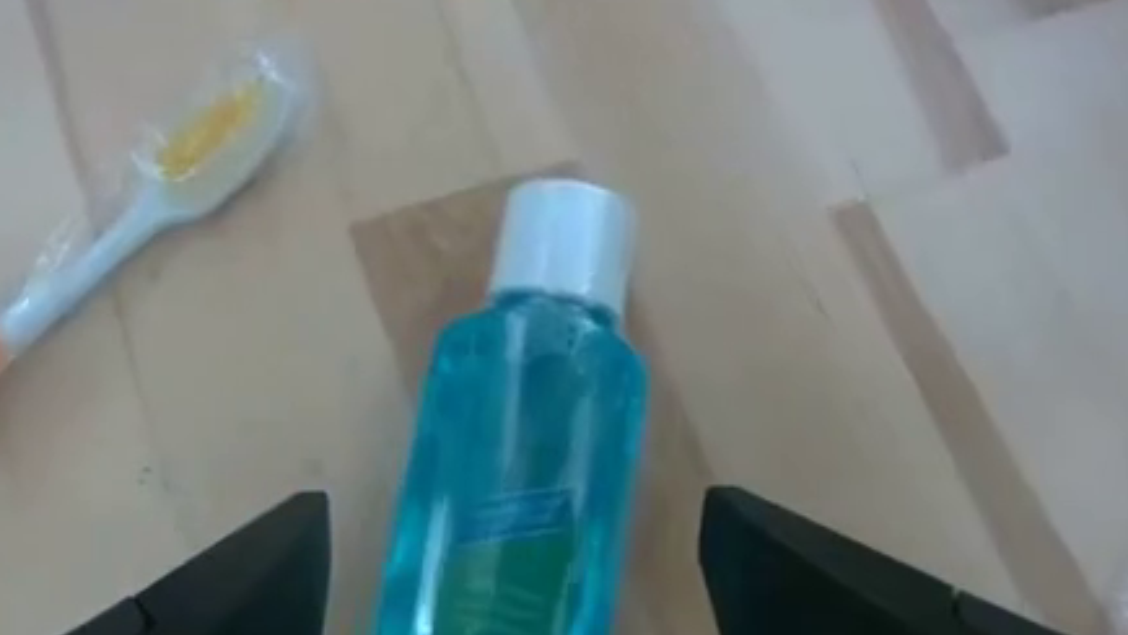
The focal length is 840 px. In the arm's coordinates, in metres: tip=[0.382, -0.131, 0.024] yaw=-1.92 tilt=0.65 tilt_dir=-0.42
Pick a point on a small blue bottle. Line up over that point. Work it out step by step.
Small blue bottle: at (506, 545)
Spot straight below the gripper: (517, 528)
Gap right in the image ≈ -0.002 m
Gap up in the image ≈ -0.002 m
Image right, in the arm's axes = (cos(yaw), sin(yaw)) = (cos(-1.92), sin(-1.92)) = (-0.342, -0.940)
Image up, in the arm's axes = (-sin(yaw), cos(yaw)) = (0.940, -0.342)
Move = gap right * image right + gap up * image up = -0.002 * (-0.342, -0.940) + (-0.002) * (0.940, -0.342) = (-0.001, 0.003) m
Goal = tip + move = (0.382, -0.131) + (-0.001, 0.003) = (0.381, -0.128) m
Length of the move = sqrt((-0.001)^2 + 0.003^2) = 0.003 m
Lined up before the move (within 0.02 m)? 0.003 < 0.02, so yes
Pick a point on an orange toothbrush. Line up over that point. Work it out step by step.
Orange toothbrush: at (3, 353)
Spot straight below the gripper: (517, 528)
Gap right in the image ≈ -0.082 m
Gap up in the image ≈ 0.030 m
Image right, in the arm's axes = (cos(yaw), sin(yaw)) = (cos(-1.92), sin(-1.92)) = (-0.342, -0.940)
Image up, in the arm's axes = (-sin(yaw), cos(yaw)) = (0.940, -0.342)
Move = gap right * image right + gap up * image up = -0.082 * (-0.342, -0.940) + 0.030 * (0.940, -0.342) = (0.056, 0.067) m
Goal = tip + move = (0.382, -0.131) + (0.056, 0.067) = (0.438, -0.064) m
Length of the move = sqrt(0.056^2 + 0.067^2) = 0.087 m
Lined up before the move (within 0.02 m)? 0.087 >= 0.02, so no
